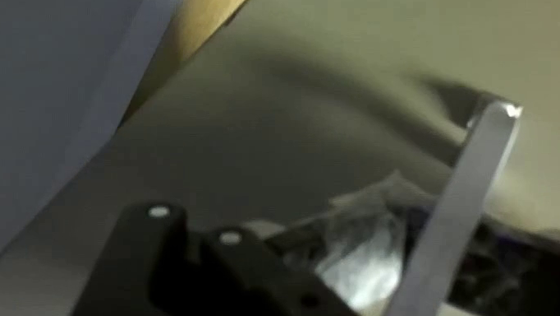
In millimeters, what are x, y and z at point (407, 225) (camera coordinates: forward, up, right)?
(147, -16, 31)

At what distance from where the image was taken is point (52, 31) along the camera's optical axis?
1.451 feet

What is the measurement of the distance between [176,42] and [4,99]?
0.460 feet

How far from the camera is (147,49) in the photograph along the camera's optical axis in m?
0.42

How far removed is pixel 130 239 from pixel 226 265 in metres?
0.02

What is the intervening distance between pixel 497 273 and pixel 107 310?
0.291 feet

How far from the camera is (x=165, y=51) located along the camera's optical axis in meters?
0.43

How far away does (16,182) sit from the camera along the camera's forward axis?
0.45 meters

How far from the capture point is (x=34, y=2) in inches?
17.58

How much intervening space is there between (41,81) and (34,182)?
0.08 m

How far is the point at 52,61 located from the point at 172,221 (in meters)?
0.36

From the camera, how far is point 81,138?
1.387 feet

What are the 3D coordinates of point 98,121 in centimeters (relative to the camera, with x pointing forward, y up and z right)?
(42.0, 2.6, -12.7)

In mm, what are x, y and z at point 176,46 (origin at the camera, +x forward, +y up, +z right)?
(440, 82, -76)

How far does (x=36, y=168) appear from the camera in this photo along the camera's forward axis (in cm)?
44.5

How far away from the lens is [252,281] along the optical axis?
102 millimetres

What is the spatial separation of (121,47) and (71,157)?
0.282ft

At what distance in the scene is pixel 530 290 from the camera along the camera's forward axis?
0.452 ft
